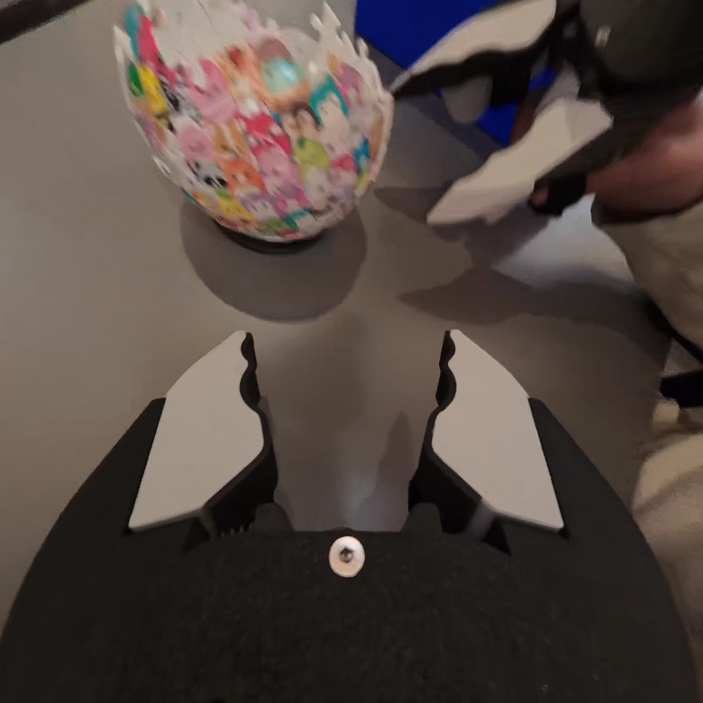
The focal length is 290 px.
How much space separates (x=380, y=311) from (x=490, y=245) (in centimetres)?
13.1

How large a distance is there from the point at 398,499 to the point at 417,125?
32.8cm

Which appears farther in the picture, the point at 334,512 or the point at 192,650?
the point at 334,512

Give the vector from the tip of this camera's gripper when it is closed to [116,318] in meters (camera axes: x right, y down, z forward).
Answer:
(-0.143, -0.010, 0.039)

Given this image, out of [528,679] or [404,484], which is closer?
[528,679]

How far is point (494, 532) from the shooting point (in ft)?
0.20

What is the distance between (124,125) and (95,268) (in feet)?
0.37

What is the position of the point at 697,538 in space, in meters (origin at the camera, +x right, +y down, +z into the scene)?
(0.264, 0.142, 0.225)

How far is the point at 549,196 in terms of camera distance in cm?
19.1

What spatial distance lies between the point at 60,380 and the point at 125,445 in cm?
14.5

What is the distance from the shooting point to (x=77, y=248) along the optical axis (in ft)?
0.61

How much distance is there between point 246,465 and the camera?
0.07 m

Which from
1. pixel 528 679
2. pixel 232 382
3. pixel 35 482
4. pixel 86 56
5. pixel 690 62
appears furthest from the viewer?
pixel 86 56

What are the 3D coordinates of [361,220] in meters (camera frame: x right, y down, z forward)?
(0.008, -0.108, 0.242)

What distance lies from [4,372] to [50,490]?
2.75 inches

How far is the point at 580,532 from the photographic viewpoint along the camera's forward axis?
0.184ft

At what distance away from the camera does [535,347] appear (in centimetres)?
25.7

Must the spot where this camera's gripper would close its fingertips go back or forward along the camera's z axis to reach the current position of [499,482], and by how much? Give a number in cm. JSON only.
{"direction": "back", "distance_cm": 7.9}

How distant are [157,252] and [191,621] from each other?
0.704 feet

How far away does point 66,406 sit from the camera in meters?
0.17

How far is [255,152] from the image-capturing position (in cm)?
12.0

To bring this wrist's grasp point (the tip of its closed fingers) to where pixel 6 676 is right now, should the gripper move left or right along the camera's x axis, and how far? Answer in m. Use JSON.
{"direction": "left", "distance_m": 0.046}

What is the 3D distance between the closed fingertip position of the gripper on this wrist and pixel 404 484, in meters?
0.12

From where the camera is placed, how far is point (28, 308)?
0.17m

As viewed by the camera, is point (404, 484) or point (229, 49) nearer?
point (229, 49)

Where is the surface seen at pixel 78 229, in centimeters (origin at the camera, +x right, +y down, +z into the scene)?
(-17.3, -7.8, 18.7)

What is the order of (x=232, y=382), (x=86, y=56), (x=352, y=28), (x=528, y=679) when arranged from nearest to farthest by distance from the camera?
(x=528, y=679) < (x=232, y=382) < (x=86, y=56) < (x=352, y=28)
